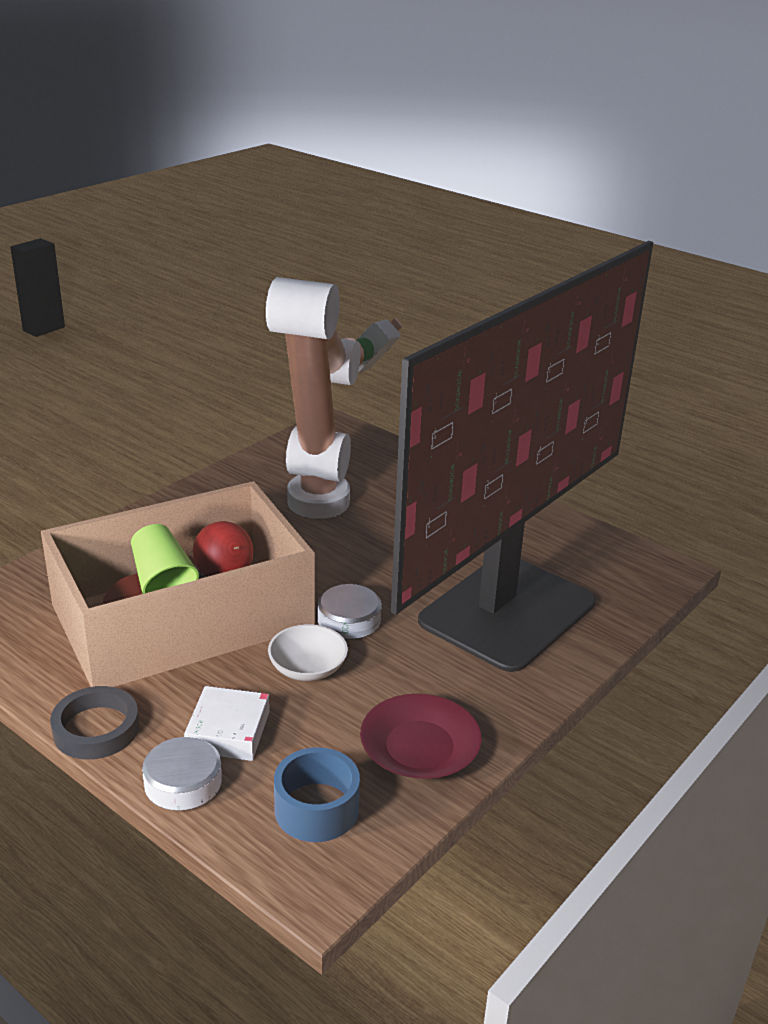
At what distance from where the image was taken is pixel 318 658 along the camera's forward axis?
4.688ft

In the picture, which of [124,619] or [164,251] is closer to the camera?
[124,619]

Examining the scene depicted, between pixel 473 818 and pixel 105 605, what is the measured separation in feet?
1.625

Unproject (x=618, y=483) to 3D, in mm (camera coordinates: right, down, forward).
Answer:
(770, -94, 3643)

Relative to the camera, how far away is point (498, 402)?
4.221 feet

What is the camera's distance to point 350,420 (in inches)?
78.84

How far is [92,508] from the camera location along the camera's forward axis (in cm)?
340.7

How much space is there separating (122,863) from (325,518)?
100.1 centimetres

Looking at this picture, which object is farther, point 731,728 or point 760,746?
point 760,746

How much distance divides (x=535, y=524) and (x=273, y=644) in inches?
20.10

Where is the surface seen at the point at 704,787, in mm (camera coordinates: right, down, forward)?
(326, 280, 1127)

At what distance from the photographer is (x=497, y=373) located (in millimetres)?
1260

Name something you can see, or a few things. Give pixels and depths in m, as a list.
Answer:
- box [230, 721]: 1.288 m
- cup [160, 557]: 1.393 m

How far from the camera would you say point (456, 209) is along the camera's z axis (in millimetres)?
6143

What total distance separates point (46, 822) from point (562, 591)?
1363mm

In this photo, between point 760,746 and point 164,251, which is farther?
point 164,251

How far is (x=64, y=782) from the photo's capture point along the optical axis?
2.449 metres

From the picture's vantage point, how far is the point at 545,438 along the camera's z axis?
1.417 m
